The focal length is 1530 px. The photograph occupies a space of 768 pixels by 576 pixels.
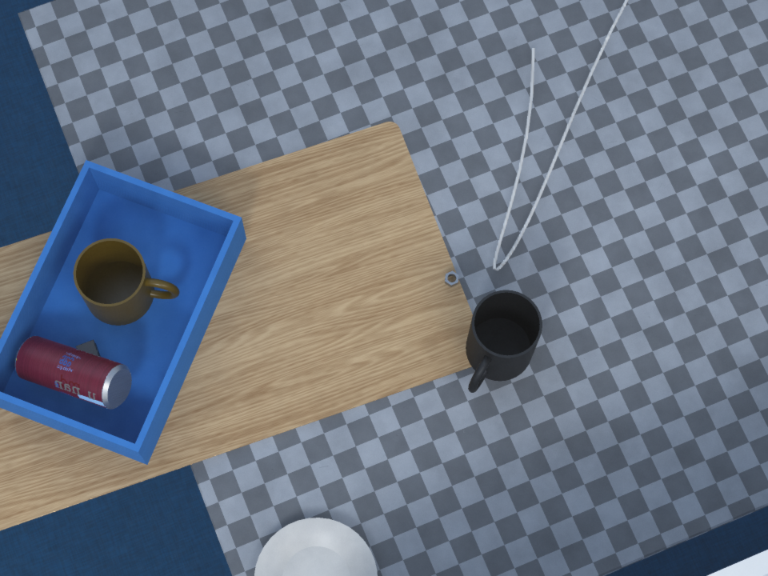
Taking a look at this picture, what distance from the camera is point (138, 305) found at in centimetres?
179.0

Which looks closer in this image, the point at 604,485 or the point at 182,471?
the point at 604,485

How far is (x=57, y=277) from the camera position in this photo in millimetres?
1841

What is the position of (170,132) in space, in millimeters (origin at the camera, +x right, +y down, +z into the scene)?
(-268, -195, 1907)

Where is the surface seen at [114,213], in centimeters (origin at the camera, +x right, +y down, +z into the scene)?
(-33.1, -9.2, 186.8)

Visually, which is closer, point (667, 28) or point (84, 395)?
point (84, 395)

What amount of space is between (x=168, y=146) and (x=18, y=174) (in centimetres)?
83.4

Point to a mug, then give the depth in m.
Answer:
(502, 334), 1.826 m

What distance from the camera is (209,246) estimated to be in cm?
185.7

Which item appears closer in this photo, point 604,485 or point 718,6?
point 604,485

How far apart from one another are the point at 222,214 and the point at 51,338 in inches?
10.03

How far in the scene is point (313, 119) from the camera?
1915 millimetres

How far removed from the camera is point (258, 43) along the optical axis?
194.5cm

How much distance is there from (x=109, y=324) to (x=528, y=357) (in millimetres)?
502

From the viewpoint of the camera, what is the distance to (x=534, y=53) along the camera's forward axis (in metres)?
1.942

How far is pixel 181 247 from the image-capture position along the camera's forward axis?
1.856m

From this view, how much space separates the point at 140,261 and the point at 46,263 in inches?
4.29

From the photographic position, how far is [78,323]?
1826 millimetres
